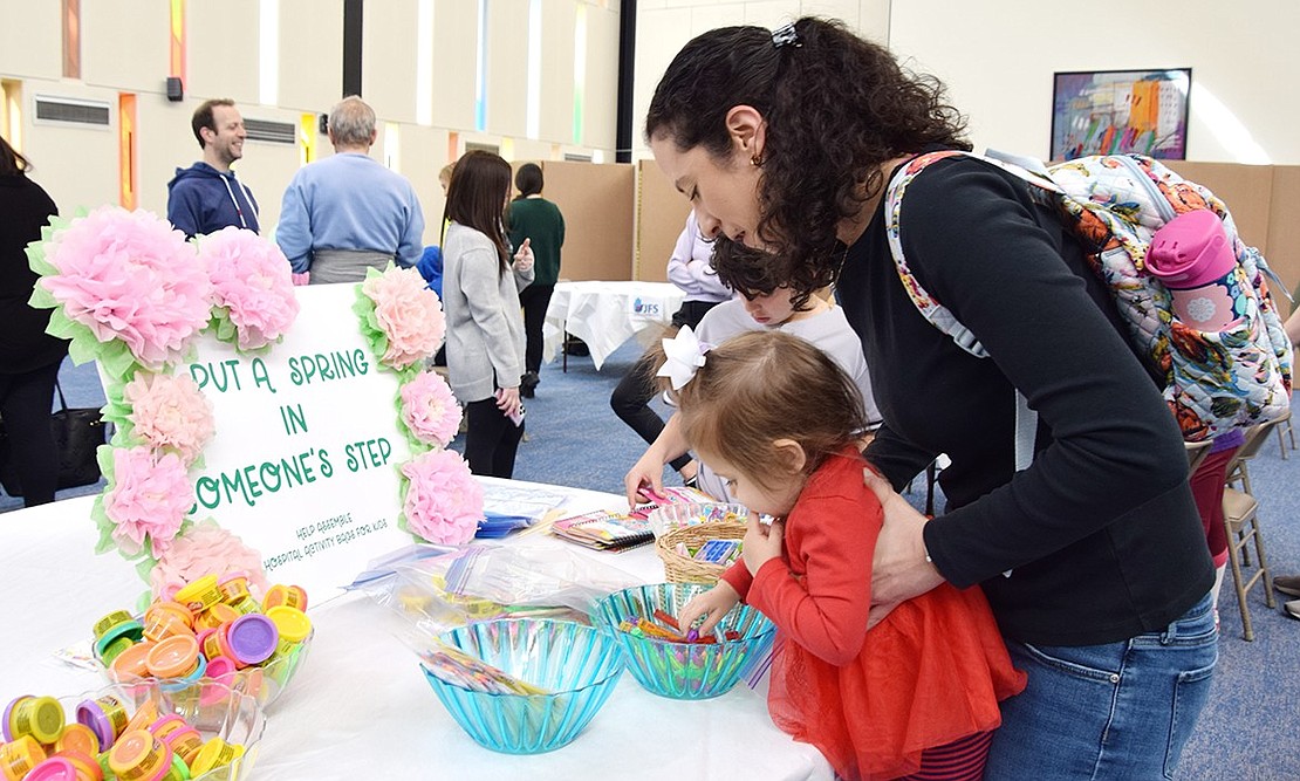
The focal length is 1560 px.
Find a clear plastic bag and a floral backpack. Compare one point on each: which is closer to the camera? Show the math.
Clear plastic bag: at (488, 582), depth ≈ 202.8 cm
Floral backpack: at (1138, 295), depth ≈ 163.9 cm
Compare the depths: 163.9 < 202.8
Answer: floral backpack
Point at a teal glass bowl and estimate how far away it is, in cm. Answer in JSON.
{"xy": [536, 665], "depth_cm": 177.6}
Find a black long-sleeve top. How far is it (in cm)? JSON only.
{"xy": [1083, 401], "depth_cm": 150.7}
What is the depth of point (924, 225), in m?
1.577
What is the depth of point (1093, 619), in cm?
168.0
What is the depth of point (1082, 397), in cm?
150.7
